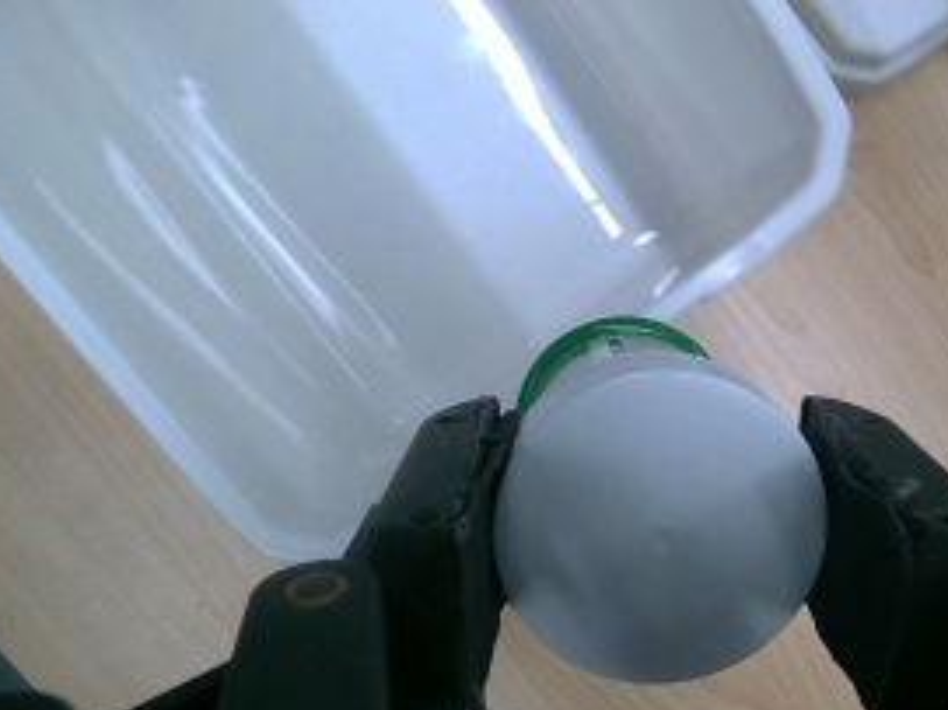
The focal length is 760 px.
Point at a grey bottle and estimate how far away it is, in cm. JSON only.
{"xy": [655, 533], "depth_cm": 8.8}
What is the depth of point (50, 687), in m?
0.31
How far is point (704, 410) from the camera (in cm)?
8.7
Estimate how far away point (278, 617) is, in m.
0.07
